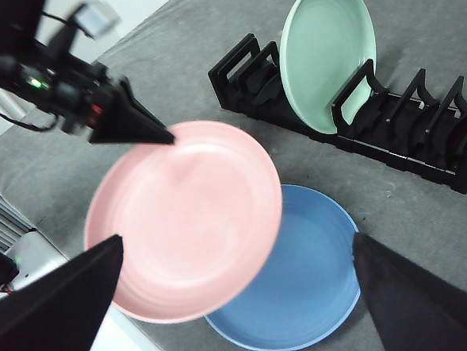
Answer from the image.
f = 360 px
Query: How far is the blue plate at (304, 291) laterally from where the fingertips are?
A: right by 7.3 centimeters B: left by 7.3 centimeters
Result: A
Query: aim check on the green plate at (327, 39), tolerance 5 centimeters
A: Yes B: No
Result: B
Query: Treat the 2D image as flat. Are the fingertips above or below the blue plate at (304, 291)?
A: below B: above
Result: B
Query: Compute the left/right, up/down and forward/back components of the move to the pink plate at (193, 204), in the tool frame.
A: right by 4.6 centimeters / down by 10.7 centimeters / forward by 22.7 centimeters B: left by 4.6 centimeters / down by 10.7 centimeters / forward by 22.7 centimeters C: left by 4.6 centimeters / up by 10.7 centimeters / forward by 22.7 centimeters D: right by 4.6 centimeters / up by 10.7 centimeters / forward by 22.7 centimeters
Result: B
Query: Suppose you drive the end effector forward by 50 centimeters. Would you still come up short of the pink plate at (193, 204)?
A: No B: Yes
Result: A
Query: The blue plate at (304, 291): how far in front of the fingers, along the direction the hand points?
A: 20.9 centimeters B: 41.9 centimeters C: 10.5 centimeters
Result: A
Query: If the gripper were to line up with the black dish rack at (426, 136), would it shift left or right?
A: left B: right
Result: B
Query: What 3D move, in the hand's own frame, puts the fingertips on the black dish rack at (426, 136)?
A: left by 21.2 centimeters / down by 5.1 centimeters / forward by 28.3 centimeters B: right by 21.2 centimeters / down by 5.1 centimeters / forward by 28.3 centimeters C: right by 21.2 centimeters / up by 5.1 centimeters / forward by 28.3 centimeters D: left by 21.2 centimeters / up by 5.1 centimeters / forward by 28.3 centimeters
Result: B
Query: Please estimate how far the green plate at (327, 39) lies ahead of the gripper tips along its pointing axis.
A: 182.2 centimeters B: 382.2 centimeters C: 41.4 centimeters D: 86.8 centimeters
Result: C
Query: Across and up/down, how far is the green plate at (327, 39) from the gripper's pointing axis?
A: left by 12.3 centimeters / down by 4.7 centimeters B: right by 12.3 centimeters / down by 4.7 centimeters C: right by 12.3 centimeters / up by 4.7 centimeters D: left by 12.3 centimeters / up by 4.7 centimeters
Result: C
